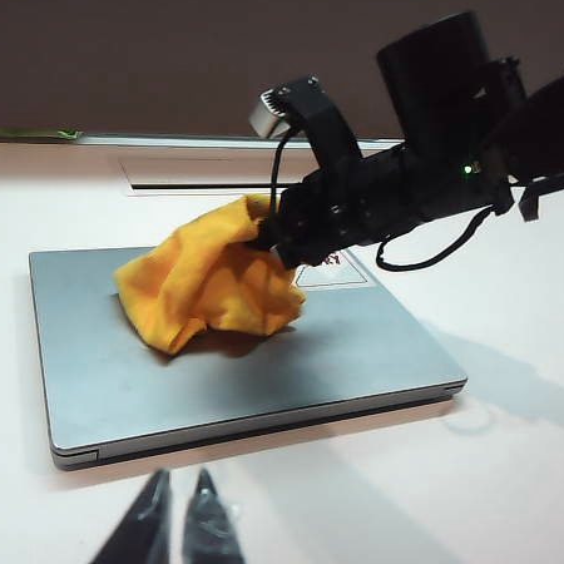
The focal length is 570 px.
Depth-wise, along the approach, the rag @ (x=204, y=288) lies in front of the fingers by 12.0 inches.
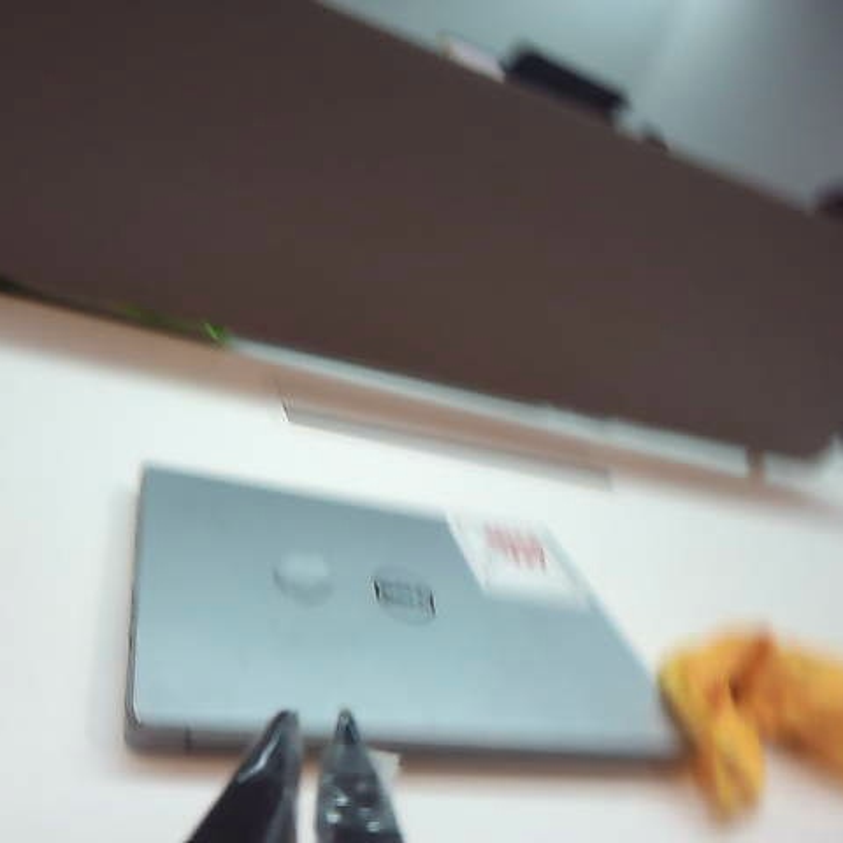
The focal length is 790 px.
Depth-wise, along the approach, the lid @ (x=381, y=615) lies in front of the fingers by 11.4 inches.
